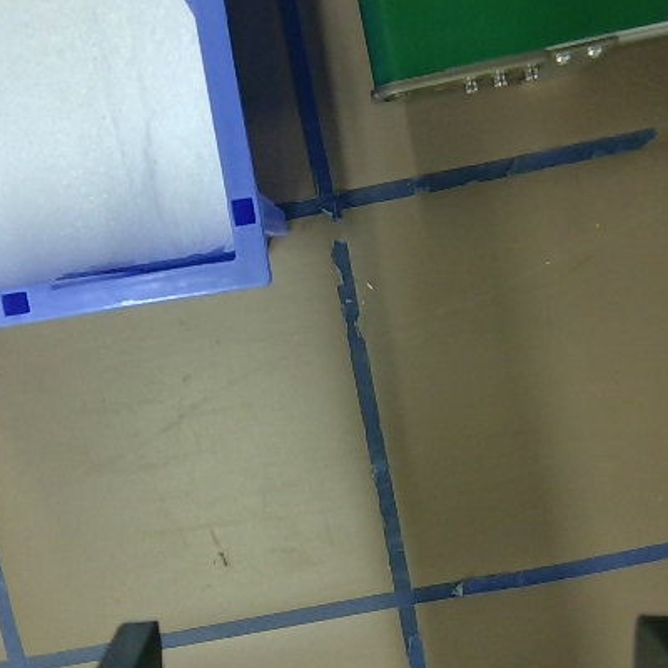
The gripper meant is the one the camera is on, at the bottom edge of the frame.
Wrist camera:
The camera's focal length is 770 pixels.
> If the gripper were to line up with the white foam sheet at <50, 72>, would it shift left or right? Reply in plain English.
Easy: left.
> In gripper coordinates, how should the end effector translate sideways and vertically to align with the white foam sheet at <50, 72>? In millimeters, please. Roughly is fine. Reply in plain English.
It's 158 mm left and 177 mm up.
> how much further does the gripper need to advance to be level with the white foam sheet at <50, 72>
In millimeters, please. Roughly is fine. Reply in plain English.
256 mm from the fingertips.
